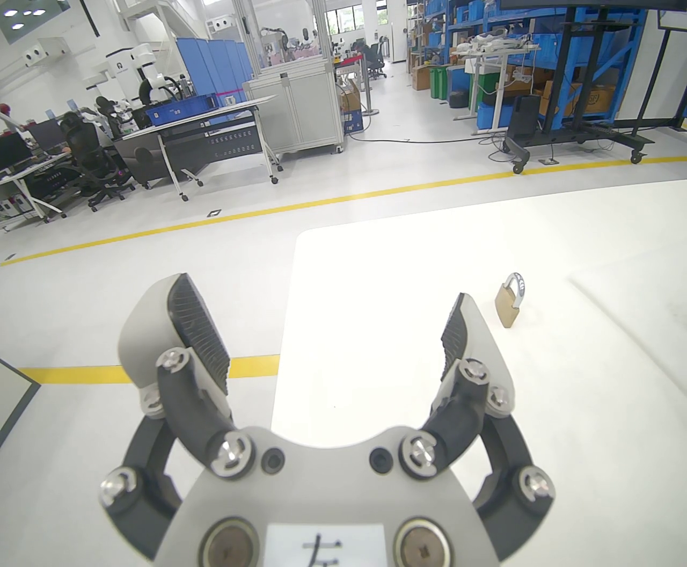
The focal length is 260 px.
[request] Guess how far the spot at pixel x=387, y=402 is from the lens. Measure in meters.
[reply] Roughly 0.274 m from the viewpoint.
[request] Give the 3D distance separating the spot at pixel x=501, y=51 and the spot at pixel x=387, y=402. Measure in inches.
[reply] It's about 128.8 in.
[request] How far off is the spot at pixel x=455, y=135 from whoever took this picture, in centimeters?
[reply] The depth is 276.7 cm.
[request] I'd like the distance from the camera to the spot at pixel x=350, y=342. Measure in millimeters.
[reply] That's 332 mm.
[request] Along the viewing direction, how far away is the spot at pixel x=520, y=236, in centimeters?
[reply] The spot at pixel x=520, y=236 sits about 41.1 cm away.
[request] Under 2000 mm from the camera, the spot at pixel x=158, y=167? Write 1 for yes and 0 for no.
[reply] 0
